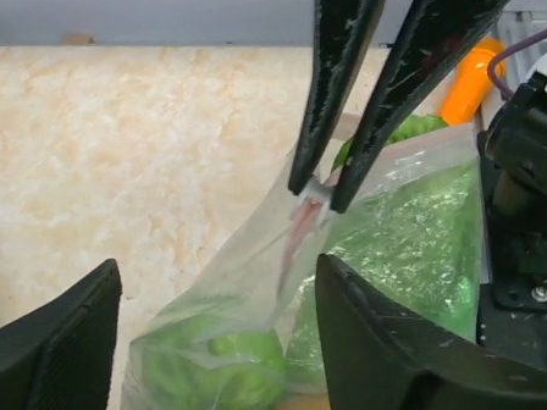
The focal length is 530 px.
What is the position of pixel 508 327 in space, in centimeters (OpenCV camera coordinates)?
(19.0, 10.0, 45.0)

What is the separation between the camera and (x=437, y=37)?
0.386 ft

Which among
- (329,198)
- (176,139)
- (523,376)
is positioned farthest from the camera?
(176,139)

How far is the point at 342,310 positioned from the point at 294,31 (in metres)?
0.711

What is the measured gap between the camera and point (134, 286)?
0.497 m

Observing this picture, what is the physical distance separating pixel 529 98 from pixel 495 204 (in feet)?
0.386

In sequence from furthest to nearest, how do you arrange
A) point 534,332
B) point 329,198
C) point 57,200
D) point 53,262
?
point 57,200
point 53,262
point 534,332
point 329,198

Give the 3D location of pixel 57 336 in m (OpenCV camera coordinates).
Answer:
(-0.037, 0.022, 0.086)

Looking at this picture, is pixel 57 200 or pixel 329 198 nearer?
pixel 329 198

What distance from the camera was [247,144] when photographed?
0.595 m

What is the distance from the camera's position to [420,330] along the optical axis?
95 millimetres

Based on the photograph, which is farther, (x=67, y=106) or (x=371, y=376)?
(x=67, y=106)

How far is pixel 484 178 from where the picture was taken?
529mm

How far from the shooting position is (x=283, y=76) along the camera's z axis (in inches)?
25.95

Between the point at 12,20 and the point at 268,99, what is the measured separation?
47.5 cm

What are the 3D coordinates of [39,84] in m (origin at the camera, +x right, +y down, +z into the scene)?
(-0.321, -0.165, 0.692)

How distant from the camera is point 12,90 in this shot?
27.16 inches

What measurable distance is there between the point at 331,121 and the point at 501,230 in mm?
397

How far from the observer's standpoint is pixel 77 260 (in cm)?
51.8

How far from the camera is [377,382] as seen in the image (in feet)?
0.293

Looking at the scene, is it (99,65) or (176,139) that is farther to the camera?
(99,65)

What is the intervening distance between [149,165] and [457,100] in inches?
13.22

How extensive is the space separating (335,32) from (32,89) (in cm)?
66.6
